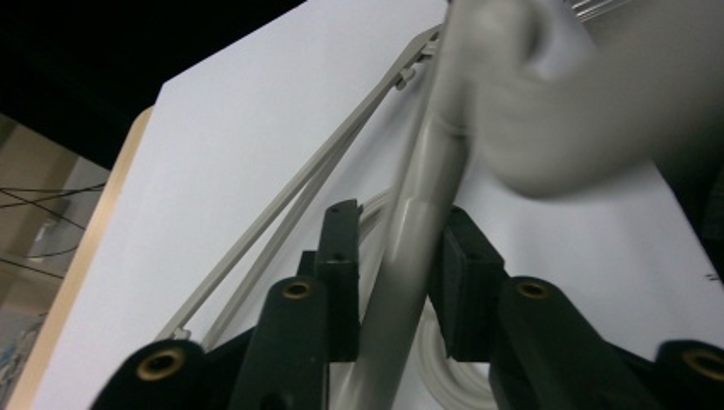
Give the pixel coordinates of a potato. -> can't see any potato
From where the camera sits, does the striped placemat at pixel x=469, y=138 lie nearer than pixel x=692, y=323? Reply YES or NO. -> no striped placemat visible
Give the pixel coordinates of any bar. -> x=427, y=195
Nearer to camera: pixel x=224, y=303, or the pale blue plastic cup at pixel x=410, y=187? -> can't see any pale blue plastic cup
